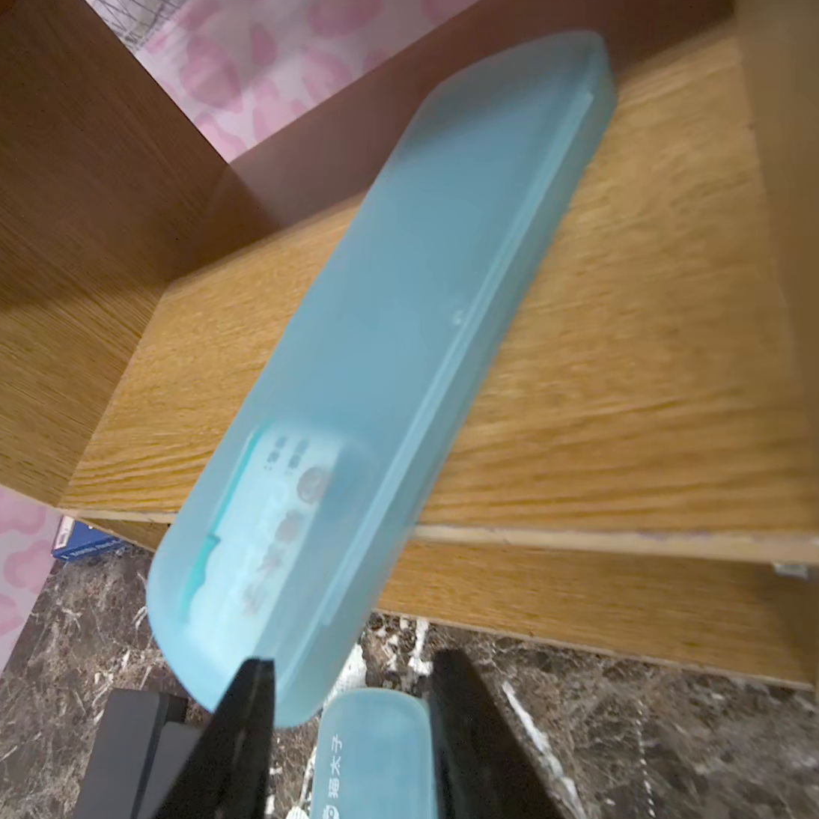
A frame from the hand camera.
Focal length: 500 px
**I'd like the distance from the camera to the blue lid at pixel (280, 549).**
129 millimeters.

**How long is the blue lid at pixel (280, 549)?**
214 millimeters.

